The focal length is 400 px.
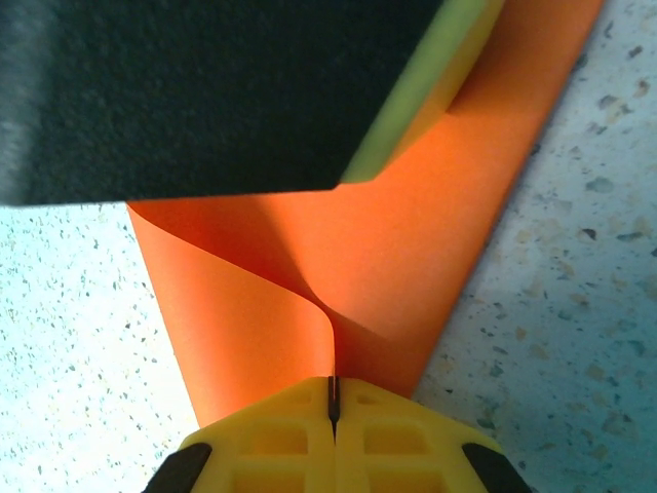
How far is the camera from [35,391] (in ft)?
0.62

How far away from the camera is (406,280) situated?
0.273 feet

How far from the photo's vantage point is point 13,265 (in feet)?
0.60

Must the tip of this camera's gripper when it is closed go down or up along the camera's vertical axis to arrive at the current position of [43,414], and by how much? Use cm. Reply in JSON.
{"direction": "down", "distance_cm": 4.2}

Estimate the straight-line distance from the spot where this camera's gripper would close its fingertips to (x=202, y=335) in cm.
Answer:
4.4

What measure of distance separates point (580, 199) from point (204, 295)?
0.298 ft

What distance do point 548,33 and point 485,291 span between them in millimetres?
46

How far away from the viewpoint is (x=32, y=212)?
0.555ft

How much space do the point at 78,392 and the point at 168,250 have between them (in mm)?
99

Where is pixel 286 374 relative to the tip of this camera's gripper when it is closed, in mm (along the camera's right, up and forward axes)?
(-12, 3, 10)

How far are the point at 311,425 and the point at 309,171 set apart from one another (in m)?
0.04

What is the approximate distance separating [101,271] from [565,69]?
15.3 centimetres

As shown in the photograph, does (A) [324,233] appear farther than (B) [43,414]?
No

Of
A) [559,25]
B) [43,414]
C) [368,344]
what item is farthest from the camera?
[43,414]

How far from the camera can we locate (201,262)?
0.360 feet

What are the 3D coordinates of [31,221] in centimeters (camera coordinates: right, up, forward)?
(-12.8, 1.3, 17.1)

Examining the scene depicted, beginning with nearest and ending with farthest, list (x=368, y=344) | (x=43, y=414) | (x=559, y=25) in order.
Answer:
(x=559, y=25) < (x=368, y=344) < (x=43, y=414)

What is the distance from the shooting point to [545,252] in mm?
73

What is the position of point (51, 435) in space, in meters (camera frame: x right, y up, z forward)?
(-0.129, -0.086, 0.184)

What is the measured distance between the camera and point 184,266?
0.11 m

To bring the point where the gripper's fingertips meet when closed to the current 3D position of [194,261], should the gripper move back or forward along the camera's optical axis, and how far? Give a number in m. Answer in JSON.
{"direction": "forward", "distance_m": 0.018}

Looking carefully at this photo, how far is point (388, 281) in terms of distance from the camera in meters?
0.09

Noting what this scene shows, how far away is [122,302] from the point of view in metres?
0.14

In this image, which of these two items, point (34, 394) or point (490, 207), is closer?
point (490, 207)

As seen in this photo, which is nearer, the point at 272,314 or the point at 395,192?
the point at 395,192

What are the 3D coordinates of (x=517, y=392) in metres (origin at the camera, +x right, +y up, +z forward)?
(0.037, -0.028, 0.078)

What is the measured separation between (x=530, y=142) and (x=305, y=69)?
50mm
